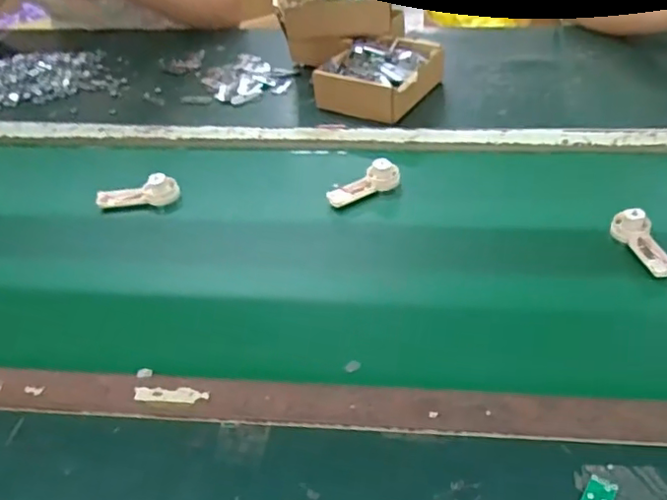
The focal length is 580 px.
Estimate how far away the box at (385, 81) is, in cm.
85.4
